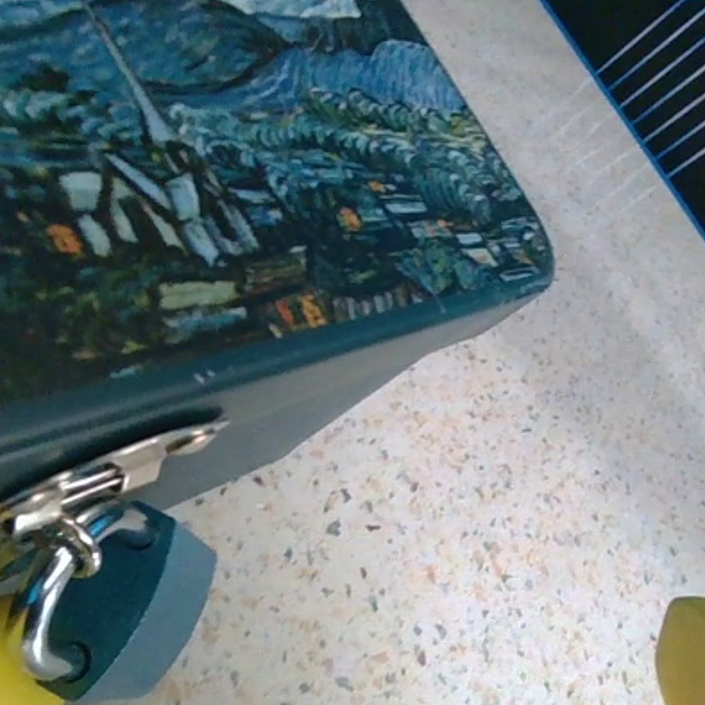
For pointing at the padlock at column 129, row 602, the required shift in the wrist image is up.
Measured left/right from the fingertips, the padlock at column 129, row 602 sits 2.8 cm left.
Aligning the TCP with the hasp at column 68, row 494 requires a shift to the left.
